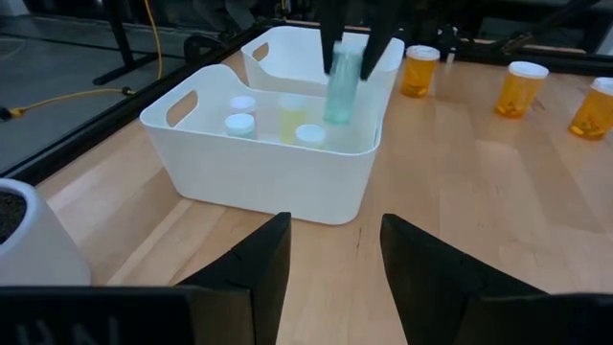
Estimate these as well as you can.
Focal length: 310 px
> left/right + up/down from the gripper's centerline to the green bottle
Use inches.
right: 0.6 / up: 1.5
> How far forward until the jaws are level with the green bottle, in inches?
6.4
